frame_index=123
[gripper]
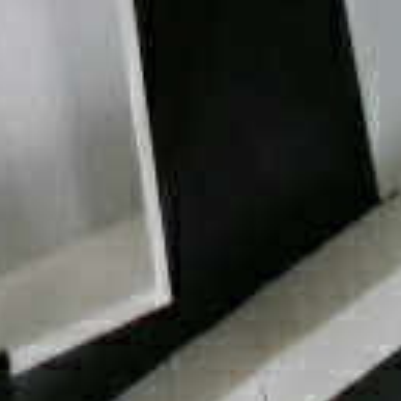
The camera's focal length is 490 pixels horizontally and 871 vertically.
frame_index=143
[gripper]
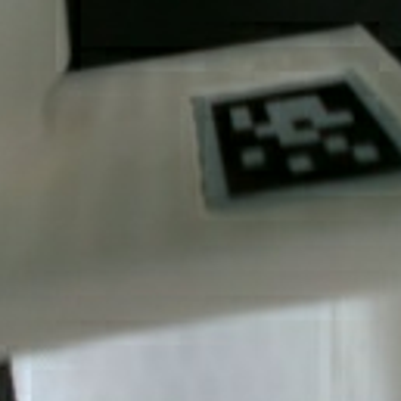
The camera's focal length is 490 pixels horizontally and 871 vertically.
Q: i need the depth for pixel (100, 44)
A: 8.3 centimetres
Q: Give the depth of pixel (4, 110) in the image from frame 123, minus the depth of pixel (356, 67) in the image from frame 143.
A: 11.7 centimetres
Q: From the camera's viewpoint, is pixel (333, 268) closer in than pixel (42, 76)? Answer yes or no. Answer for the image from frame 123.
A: no
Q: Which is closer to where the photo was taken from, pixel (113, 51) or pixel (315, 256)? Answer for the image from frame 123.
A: pixel (113, 51)
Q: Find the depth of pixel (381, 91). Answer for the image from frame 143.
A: 6.7 centimetres
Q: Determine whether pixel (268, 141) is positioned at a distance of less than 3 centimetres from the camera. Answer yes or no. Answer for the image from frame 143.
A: no
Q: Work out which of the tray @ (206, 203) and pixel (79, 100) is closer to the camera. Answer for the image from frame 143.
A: the tray @ (206, 203)
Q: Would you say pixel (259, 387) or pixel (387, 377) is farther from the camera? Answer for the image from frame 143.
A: pixel (259, 387)
